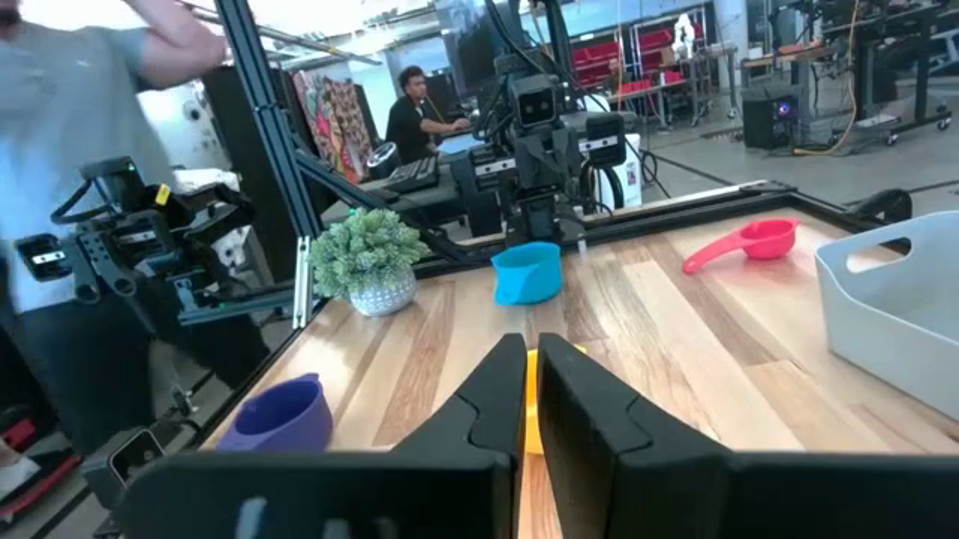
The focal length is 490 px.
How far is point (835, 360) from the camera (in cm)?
37.6
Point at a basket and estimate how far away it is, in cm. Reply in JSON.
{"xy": [907, 334], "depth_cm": 30.7}
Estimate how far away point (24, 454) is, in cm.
255.7
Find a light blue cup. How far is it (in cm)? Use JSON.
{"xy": [528, 267], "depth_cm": 57.8}
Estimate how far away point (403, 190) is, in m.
1.258
